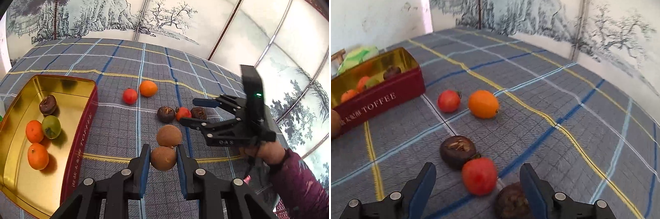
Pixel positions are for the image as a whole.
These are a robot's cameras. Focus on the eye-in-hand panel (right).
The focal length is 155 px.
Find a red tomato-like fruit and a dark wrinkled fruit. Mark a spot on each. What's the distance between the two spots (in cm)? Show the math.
Red tomato-like fruit: at (448, 101), depth ≈ 20.2 cm
Dark wrinkled fruit: at (458, 151), depth ≈ 15.3 cm
Gap across the image ≈ 6.1 cm
Depth gap = 20.2 - 15.3 = 4.9 cm
Total distance = √(gap across the image² + depth gap²) = √(6.1² + 4.9²) = 7.8 cm
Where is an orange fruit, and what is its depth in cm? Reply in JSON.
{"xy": [483, 104], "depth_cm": 19.1}
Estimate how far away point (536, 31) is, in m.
0.523
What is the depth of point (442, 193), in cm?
13.7
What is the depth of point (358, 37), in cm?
69.8
